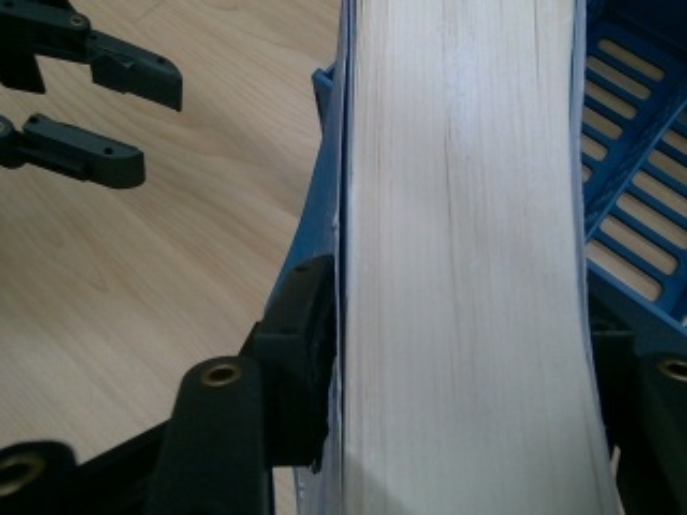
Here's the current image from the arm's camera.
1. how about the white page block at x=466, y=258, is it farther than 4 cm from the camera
Yep.
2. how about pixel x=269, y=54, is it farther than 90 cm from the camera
Nope.
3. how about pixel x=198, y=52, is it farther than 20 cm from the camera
Yep.
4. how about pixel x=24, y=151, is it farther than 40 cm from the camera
Nope.
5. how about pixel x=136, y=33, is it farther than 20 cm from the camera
Yep.
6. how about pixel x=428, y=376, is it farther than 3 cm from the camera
Yep.
